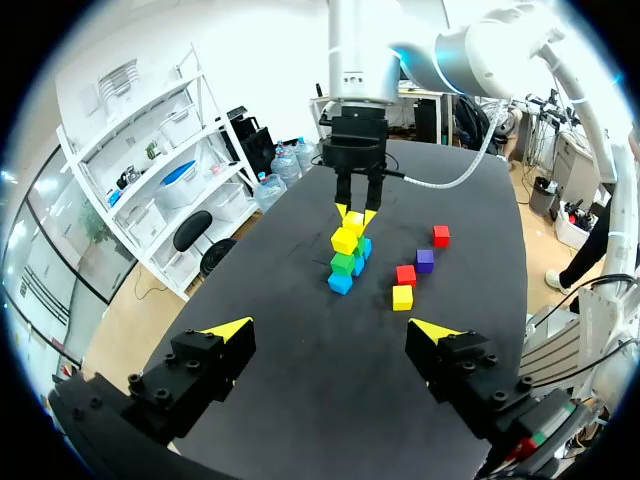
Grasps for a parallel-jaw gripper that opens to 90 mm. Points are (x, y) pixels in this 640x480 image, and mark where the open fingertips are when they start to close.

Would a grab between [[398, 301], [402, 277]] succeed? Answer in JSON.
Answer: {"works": false, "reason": "finger_hits_object"}

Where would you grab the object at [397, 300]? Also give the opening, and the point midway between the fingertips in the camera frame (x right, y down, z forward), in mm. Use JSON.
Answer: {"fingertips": [[386, 301], [417, 300]], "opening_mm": 51, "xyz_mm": [118, 92, 322]}

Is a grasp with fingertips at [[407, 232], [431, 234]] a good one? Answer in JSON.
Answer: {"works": false, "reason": "finger_hits_object"}

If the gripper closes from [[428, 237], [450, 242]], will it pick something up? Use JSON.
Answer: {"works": true}

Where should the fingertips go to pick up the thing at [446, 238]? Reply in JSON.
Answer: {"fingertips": [[427, 239], [451, 240]]}

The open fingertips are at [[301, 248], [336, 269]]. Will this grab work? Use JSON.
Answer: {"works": false, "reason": "slips"}

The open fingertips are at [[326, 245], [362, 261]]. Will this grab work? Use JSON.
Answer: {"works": true}

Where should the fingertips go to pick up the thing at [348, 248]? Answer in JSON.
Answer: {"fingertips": [[326, 243], [372, 238]]}

